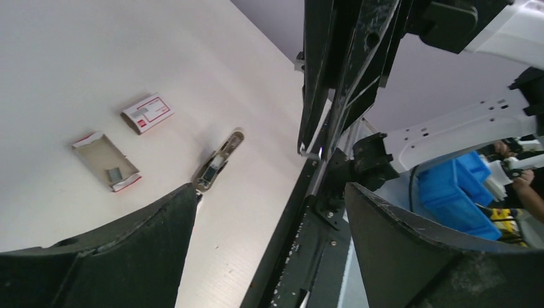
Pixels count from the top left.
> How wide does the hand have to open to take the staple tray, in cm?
4.3 cm.
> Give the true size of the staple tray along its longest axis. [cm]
8.0 cm.
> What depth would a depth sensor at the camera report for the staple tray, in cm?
34.5 cm.
